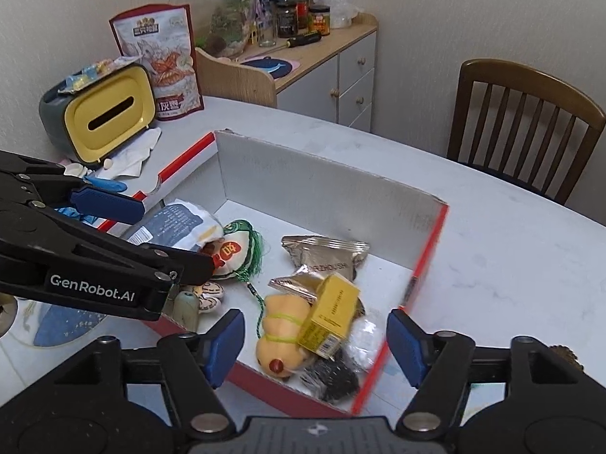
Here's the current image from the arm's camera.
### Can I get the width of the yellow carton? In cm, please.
roughly 3.3 cm

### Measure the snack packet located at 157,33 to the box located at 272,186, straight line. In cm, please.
Close to 39.0 cm.

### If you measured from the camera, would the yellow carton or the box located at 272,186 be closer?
It's the yellow carton.

